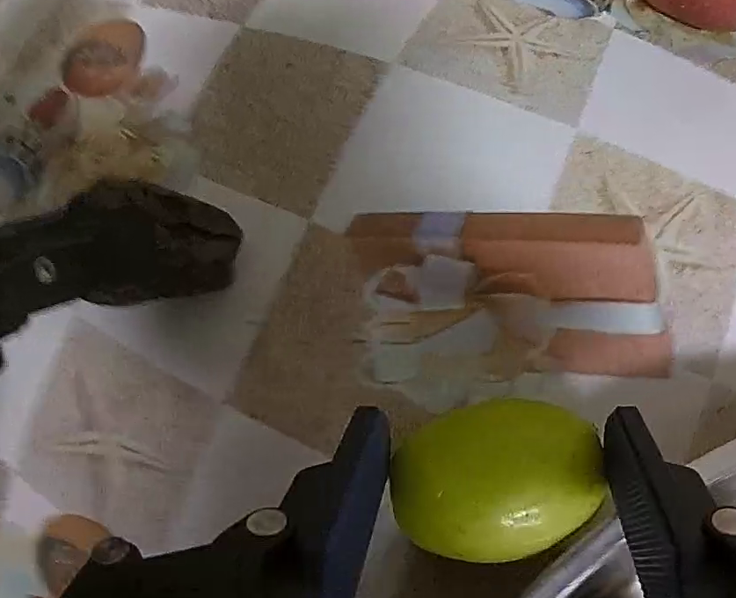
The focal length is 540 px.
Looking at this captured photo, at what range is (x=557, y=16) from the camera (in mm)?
178

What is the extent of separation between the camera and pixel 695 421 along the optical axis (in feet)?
0.435

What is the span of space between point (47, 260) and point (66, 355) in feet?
0.265

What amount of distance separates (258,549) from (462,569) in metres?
0.079

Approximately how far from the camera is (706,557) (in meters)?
0.063

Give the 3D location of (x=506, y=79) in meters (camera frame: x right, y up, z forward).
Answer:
(0.045, 0.075, 0.168)

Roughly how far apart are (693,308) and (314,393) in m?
0.115

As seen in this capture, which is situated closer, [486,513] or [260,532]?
[260,532]

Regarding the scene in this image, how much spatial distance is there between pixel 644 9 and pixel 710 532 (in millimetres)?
206

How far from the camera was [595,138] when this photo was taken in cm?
15.8

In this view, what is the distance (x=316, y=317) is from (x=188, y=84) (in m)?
0.106

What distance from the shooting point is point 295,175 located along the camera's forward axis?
0.170m

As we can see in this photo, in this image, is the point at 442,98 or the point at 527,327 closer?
the point at 527,327

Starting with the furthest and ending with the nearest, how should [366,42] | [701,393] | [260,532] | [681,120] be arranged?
[366,42] > [681,120] > [701,393] > [260,532]

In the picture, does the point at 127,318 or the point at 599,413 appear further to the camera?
the point at 127,318

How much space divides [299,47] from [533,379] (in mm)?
142

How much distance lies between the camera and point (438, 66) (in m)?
0.173

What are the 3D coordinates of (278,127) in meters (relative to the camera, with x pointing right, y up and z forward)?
(-0.032, 0.057, 0.176)

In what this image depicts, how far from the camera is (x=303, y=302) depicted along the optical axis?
6.29 inches

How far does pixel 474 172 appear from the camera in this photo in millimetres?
160

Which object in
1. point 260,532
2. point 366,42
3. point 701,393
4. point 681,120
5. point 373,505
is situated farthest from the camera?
point 366,42

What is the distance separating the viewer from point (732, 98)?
16.0 cm

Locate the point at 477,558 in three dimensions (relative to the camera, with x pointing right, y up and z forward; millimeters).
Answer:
(22, -58, 108)
